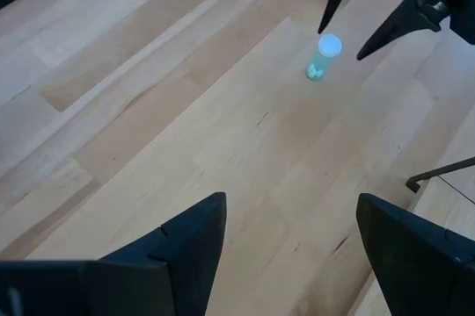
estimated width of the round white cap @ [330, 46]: 2.7 cm.
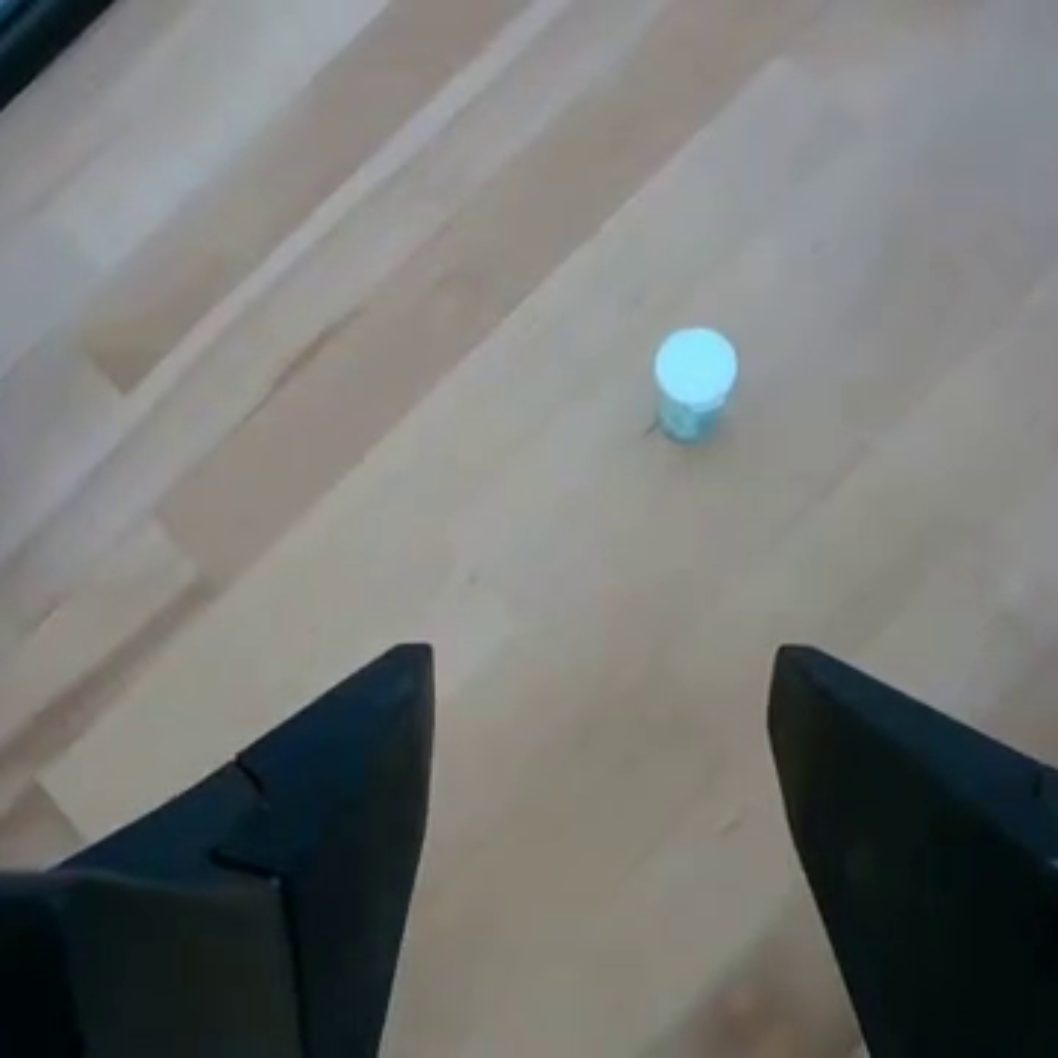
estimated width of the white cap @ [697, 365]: 2.6 cm.
